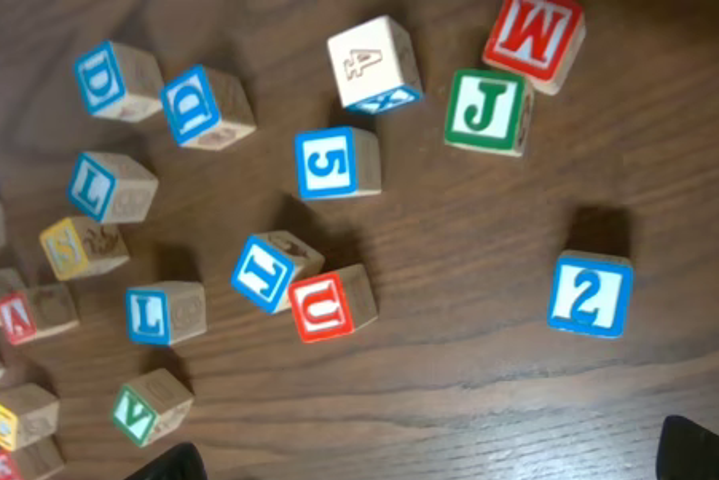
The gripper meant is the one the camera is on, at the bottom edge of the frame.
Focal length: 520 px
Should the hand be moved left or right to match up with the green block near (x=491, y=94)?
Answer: right
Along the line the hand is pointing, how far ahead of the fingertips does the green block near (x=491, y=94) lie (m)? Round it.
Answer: approximately 0.15 meters
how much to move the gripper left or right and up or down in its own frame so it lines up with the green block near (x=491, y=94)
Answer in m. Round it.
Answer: right 0.03 meters; up 0.05 meters
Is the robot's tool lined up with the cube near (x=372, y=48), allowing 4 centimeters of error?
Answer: no
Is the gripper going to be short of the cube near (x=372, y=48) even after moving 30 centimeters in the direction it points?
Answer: no
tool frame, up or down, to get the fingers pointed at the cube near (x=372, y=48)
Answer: up
